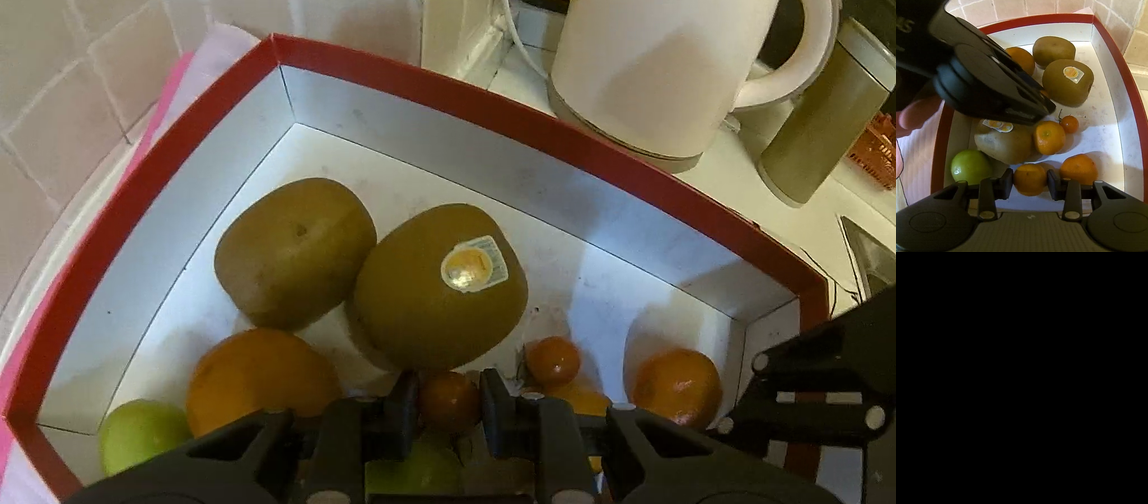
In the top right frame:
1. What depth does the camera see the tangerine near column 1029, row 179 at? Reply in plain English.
The tangerine near column 1029, row 179 appears at a camera distance of 11.6 cm.
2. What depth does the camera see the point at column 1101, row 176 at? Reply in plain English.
The point at column 1101, row 176 appears at a camera distance of 15.0 cm.
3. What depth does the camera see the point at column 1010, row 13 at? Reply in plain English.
The point at column 1010, row 13 appears at a camera distance of 28.0 cm.
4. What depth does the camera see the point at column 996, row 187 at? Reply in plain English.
The point at column 996, row 187 appears at a camera distance of 9.0 cm.
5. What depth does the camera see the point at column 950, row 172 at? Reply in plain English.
The point at column 950, row 172 appears at a camera distance of 15.4 cm.
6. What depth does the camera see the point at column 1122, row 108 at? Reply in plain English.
The point at column 1122, row 108 appears at a camera distance of 15.2 cm.
